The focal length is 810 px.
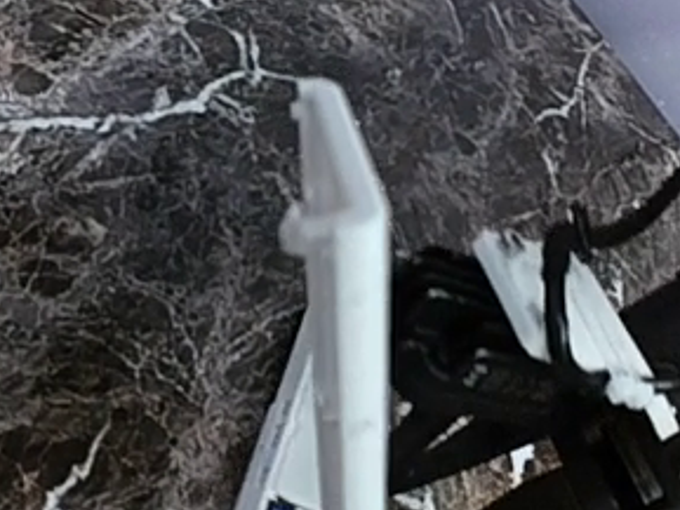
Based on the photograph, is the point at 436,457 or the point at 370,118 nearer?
the point at 436,457

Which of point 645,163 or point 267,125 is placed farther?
point 645,163

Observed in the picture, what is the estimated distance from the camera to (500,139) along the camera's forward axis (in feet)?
1.570

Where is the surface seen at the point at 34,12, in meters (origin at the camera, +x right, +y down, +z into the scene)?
(-0.129, -0.100, 0.312)

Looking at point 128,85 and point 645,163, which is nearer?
point 128,85

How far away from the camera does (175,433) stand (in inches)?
10.64

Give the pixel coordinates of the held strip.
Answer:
[349, 325]

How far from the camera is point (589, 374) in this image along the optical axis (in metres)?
0.186

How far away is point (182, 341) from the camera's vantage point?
0.289 metres

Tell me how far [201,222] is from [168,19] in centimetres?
10.6

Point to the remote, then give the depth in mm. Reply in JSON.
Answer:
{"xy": [271, 450], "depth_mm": 272}

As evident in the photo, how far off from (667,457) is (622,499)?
0.056 ft

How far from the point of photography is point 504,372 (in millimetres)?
174

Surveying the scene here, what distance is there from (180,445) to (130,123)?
0.132m

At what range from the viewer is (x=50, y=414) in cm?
24.7

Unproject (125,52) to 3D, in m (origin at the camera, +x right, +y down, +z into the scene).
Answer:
(-0.093, -0.086, 0.333)

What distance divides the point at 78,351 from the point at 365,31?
0.263m

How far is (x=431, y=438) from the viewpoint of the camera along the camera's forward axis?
0.880ft

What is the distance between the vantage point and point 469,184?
437 mm
